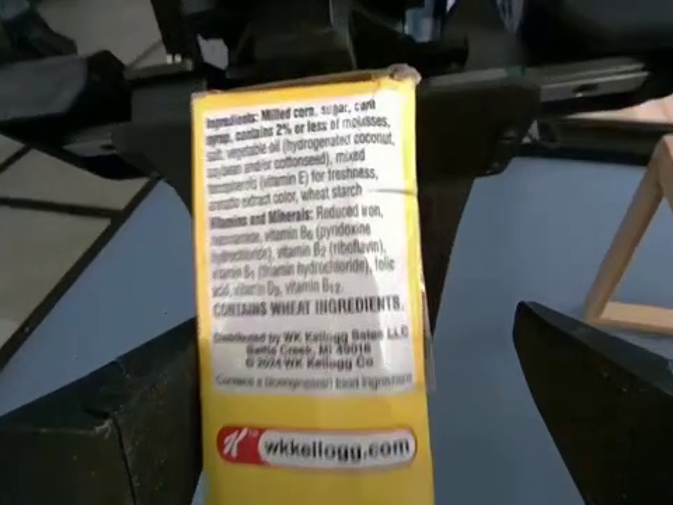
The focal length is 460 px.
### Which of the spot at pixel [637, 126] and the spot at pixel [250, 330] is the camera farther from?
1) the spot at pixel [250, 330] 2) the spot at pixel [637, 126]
2) the spot at pixel [637, 126]

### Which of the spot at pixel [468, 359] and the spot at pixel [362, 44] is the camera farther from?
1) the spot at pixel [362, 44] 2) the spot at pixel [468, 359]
2) the spot at pixel [468, 359]

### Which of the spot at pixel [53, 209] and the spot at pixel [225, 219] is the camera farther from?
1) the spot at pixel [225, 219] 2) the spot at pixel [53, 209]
2) the spot at pixel [53, 209]

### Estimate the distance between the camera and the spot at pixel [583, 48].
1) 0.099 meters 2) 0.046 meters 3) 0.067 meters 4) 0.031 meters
1) 0.099 meters

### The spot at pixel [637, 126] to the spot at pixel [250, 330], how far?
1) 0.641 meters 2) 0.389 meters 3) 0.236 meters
1) 0.641 meters

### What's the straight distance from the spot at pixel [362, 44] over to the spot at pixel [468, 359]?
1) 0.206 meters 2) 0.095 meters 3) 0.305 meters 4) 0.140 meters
3) 0.305 meters

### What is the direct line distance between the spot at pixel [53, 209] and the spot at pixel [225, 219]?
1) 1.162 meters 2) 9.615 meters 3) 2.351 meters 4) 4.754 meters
3) 2.351 meters

